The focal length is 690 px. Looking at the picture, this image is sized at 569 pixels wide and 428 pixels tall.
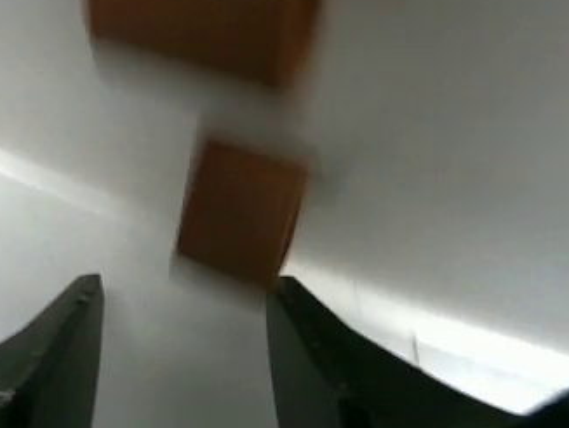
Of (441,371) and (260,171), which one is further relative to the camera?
(441,371)

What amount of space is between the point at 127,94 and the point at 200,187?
58 mm

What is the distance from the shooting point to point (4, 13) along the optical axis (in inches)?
7.70

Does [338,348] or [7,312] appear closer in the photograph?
[338,348]

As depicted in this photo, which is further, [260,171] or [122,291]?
[122,291]

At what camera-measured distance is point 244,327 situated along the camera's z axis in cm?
16.4

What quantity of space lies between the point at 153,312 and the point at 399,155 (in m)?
0.070

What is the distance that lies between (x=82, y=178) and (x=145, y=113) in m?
0.024

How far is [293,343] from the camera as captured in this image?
115 mm

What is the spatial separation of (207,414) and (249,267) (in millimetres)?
38

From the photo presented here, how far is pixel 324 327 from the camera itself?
0.113 m

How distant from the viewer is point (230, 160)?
5.39 inches

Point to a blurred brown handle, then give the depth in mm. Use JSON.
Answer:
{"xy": [239, 209], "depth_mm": 139}

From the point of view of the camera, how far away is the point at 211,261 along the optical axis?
14.6 centimetres

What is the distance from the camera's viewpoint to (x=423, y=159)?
0.166 m

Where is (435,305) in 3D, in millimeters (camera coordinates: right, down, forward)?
(34, 21, 165)

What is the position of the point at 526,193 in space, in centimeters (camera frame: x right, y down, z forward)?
(5.5, -0.5, 16.5)

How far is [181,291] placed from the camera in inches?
6.59
